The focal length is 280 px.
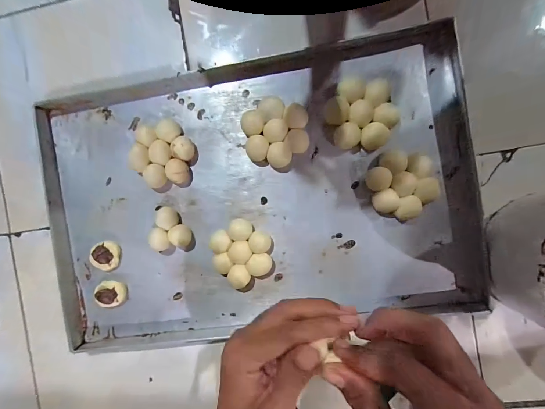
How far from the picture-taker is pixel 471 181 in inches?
16.41

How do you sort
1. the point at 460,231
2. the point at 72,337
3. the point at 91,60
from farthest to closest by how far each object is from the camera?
1. the point at 91,60
2. the point at 72,337
3. the point at 460,231

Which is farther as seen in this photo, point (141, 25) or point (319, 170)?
point (141, 25)

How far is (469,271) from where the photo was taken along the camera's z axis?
42.7cm

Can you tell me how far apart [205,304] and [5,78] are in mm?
568

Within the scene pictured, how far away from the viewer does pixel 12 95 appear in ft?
1.70

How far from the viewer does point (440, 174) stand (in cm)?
44.0

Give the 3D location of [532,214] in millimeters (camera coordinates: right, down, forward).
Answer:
(381, 15, 404)

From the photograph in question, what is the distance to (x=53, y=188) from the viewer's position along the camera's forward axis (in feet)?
1.64

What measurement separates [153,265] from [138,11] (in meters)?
0.59

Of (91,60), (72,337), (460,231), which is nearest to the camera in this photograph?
(460,231)

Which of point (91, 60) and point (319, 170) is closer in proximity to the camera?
point (319, 170)

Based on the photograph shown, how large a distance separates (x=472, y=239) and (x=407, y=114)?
0.722 feet

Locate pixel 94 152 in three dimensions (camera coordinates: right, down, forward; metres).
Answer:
(-0.327, -0.095, 0.510)

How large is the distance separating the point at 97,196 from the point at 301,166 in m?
0.37

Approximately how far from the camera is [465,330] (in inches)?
17.36

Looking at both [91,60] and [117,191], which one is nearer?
[117,191]

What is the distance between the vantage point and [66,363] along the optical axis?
0.54 m

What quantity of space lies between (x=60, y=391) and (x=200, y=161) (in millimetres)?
531

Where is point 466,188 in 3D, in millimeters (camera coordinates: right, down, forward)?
(298, -24, 423)

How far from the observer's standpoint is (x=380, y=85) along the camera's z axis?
435 millimetres

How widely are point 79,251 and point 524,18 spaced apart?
91.9 centimetres

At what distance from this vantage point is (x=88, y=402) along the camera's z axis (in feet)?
1.79
